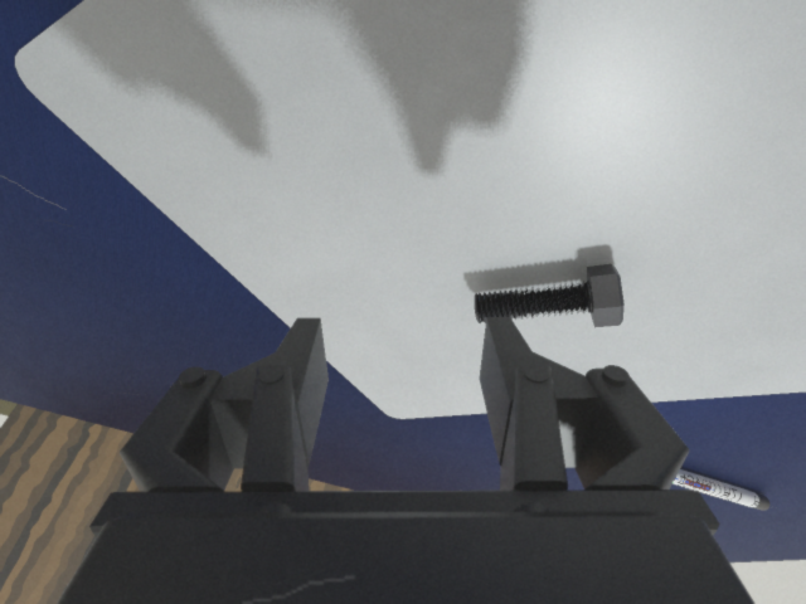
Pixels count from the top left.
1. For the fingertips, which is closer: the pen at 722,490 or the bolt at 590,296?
bolt
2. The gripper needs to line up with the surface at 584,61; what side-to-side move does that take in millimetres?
right by 42
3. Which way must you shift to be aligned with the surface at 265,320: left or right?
left
